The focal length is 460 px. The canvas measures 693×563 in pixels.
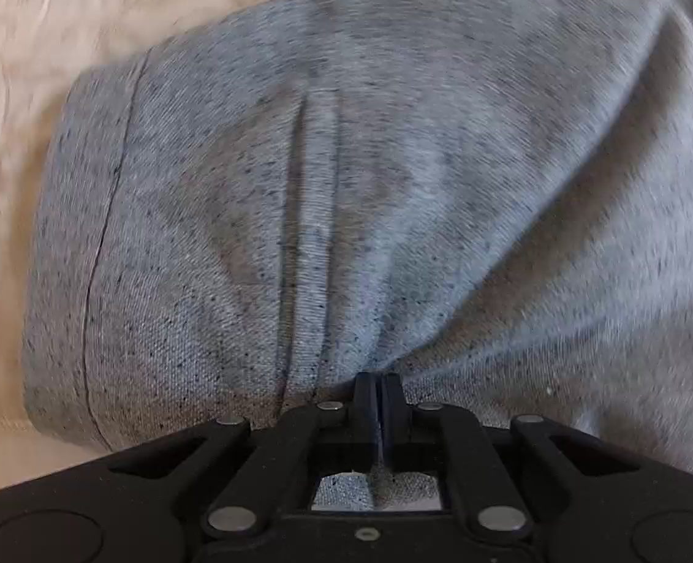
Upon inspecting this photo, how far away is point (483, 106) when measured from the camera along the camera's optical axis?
0.117 meters

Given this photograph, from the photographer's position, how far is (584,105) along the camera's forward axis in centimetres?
11.3

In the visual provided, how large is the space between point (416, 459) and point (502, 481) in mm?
29

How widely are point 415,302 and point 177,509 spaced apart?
2.99 inches

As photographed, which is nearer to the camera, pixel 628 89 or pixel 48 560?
pixel 48 560

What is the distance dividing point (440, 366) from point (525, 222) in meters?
0.045

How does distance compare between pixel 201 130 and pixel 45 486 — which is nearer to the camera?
pixel 45 486

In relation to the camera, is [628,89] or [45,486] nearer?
[45,486]

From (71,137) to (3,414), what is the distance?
11.8 centimetres

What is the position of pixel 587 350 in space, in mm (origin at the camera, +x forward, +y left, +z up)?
(116, -68, -20)

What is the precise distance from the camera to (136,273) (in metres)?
0.121

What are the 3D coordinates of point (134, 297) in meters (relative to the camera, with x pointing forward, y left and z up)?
(0.120, 0.060, -0.005)

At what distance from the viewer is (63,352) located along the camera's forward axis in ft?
0.400

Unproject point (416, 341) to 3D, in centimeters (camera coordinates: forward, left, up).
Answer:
(11.7, -1.8, -1.6)

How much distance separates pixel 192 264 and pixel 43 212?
64 mm

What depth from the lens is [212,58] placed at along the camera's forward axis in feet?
0.420

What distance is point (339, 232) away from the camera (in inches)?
4.52

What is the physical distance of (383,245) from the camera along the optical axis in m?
0.114

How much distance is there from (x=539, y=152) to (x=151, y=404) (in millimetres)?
128

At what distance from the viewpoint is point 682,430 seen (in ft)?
0.366

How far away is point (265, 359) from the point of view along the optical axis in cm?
11.4
